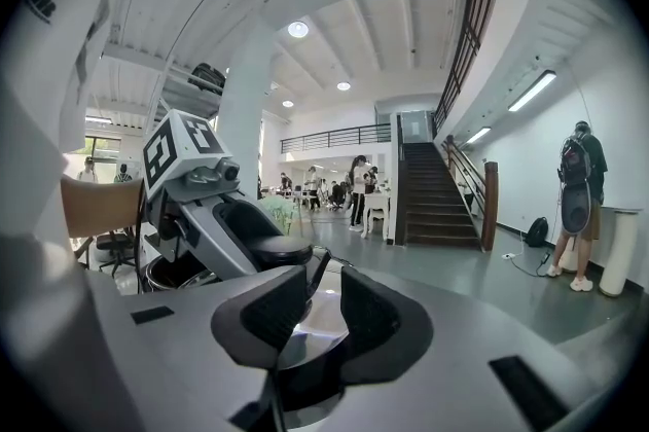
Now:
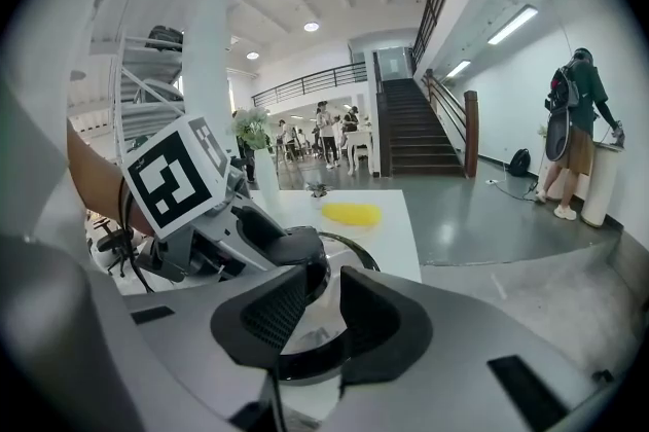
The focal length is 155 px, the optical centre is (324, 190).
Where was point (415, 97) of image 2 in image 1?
[434, 162]
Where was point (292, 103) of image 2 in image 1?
[317, 153]
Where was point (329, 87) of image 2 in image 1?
[353, 144]
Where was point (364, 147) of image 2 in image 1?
[380, 211]
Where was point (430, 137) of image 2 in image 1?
[447, 205]
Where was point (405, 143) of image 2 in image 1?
[422, 210]
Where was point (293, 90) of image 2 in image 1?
[319, 141]
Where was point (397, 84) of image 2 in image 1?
[418, 148]
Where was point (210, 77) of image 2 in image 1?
[243, 131]
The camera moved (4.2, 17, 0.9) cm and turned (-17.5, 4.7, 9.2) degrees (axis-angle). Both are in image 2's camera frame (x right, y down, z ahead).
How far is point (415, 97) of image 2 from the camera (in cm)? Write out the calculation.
Same point in image 1: (434, 162)
Lens distortion: too large to triangulate
Estimated depth ≈ 370.1 cm
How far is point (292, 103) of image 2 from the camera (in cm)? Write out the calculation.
Same point in image 1: (317, 153)
Lens distortion: too large to triangulate
Estimated depth ≈ 633.9 cm
